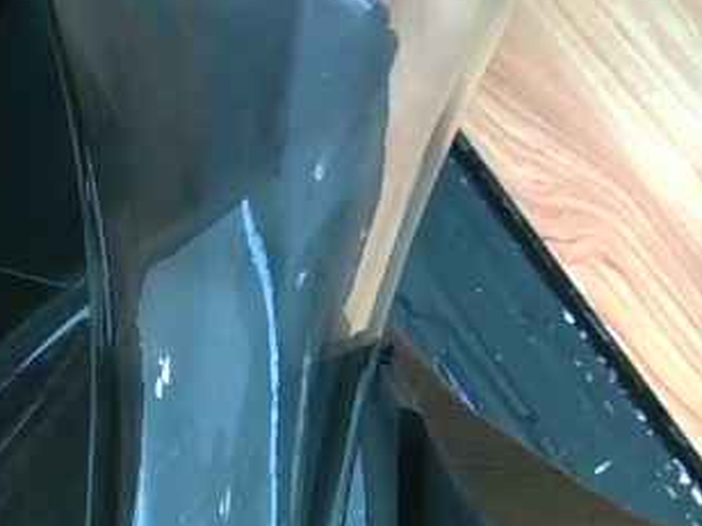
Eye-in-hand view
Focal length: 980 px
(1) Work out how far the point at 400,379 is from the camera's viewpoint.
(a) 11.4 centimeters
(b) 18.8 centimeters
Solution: a
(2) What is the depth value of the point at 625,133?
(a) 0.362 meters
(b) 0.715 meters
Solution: a
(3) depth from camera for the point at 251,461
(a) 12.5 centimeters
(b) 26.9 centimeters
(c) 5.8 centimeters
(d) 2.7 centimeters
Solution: a
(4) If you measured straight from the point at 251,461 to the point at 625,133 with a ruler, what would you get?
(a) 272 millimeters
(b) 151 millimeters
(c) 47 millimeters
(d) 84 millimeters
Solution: a
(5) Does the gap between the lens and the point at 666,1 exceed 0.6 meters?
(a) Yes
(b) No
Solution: b
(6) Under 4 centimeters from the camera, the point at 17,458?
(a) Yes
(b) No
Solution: b
